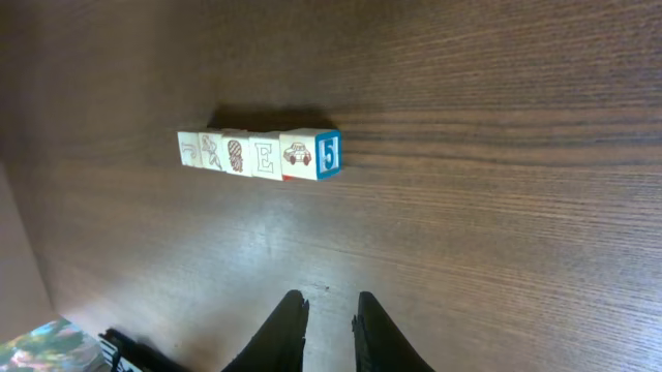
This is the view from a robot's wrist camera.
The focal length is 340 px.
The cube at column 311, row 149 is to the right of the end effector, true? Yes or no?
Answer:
no
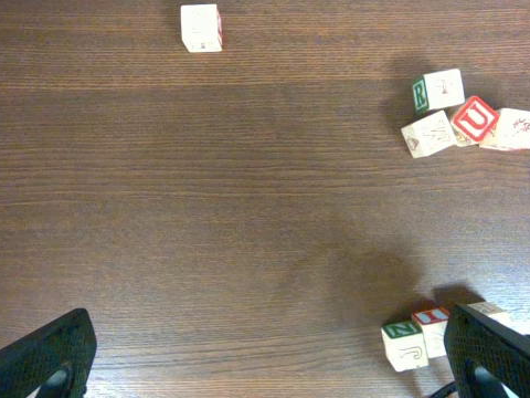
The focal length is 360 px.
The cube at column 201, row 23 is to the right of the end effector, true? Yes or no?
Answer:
no
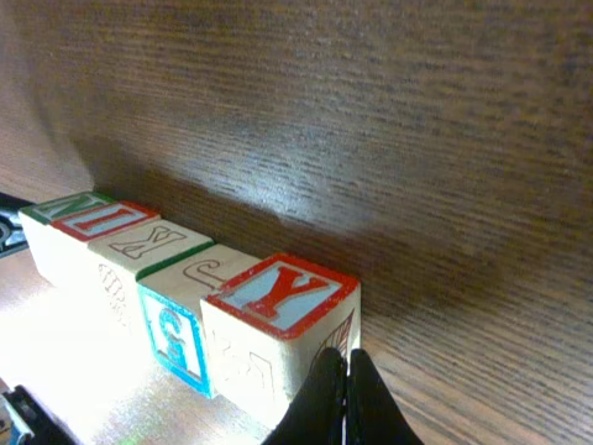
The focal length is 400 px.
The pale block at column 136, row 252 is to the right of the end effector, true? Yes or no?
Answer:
no
